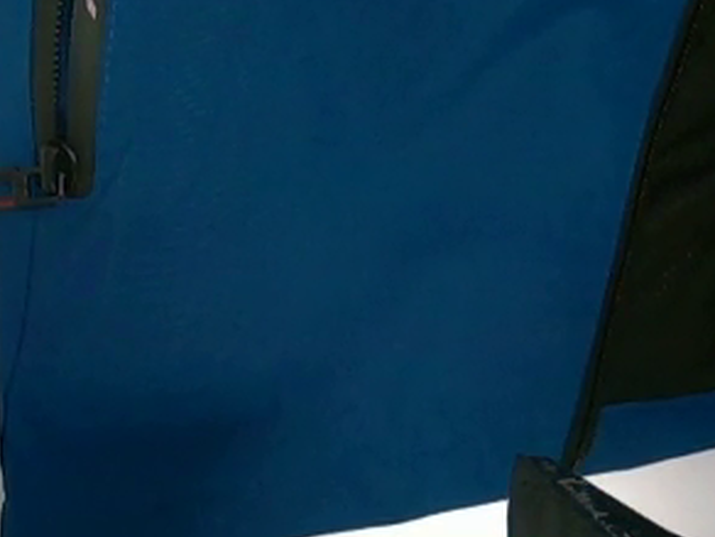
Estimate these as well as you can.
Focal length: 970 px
From the camera, how far is the hem located at x=292, y=506? No need to be exact. Use a full sentence.
Answer: The hem located at x=292, y=506 lies at roughly 26 cm from the camera.
Which of the spot at x=224, y=373 and the spot at x=588, y=501 is the camera farther from? Use a full sentence.
Answer: Ranking the spot at x=224, y=373 and the spot at x=588, y=501 by depth, the farther comes out as the spot at x=224, y=373.
The hem located at x=292, y=506 to the spot at x=561, y=221, how far? No need to be exact. Use a full sentence.
Answer: The real-world distance between the hem located at x=292, y=506 and the spot at x=561, y=221 is approximately 11 cm.
The spot at x=561, y=221 — depth? No need to be exact. Use a full sentence.
Answer: Relative to the camera, the spot at x=561, y=221 sits at a depth of 27 cm.
